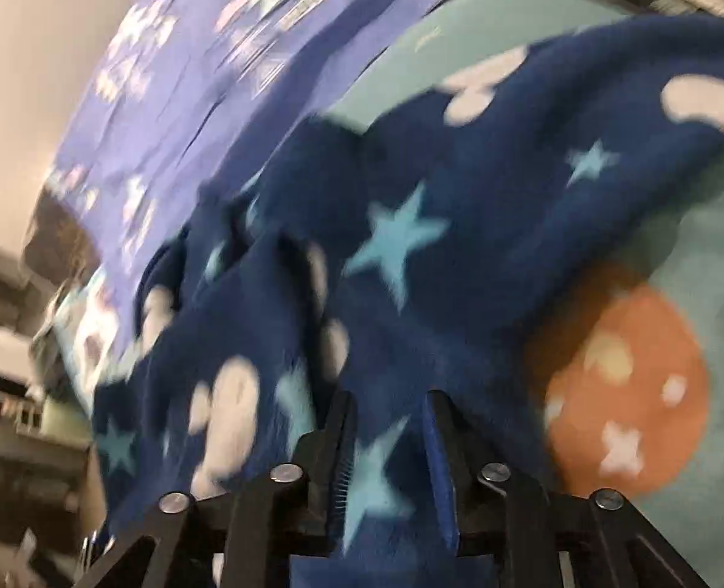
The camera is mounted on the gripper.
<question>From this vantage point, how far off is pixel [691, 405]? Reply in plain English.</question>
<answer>In this image, the depth of pixel [691, 405] is roughly 8.3 centimeters.</answer>
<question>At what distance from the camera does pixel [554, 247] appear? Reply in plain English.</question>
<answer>Pixel [554, 247] appears at a camera distance of 11.5 centimeters.</answer>
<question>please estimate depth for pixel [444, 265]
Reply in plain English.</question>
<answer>From the lens, pixel [444, 265] is about 13.8 centimeters away.</answer>
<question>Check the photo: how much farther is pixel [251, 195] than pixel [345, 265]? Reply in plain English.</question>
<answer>The additional distance from the camera to pixel [251, 195], beyond pixel [345, 265], is 8.1 centimeters.</answer>
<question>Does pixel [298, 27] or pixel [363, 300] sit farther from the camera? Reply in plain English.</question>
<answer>Comparing how far pixel [298, 27] and pixel [363, 300] are from the camera, the farther is pixel [298, 27].</answer>
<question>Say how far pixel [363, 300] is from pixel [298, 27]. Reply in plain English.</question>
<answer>The vector from pixel [363, 300] to pixel [298, 27] has a length of 53.3 centimeters.</answer>
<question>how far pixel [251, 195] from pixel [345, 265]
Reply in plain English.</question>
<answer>Going straight from pixel [251, 195] to pixel [345, 265] covers 12.3 centimeters.</answer>
